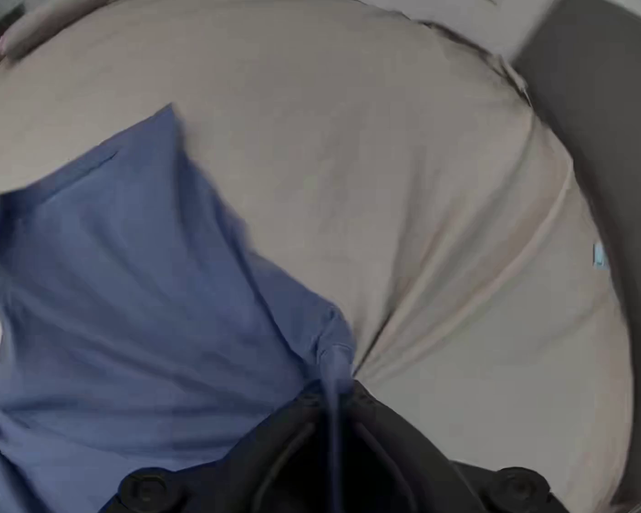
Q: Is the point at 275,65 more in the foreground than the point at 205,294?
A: Nope.
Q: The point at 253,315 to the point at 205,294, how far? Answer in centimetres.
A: Approximately 3.0 centimeters.
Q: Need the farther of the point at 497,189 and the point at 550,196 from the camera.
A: The point at 550,196.
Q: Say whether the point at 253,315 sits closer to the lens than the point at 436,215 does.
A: Yep.
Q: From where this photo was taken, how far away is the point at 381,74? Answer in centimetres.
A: Approximately 26.0 centimeters.
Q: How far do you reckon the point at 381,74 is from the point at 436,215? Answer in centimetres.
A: Approximately 20.9 centimeters.
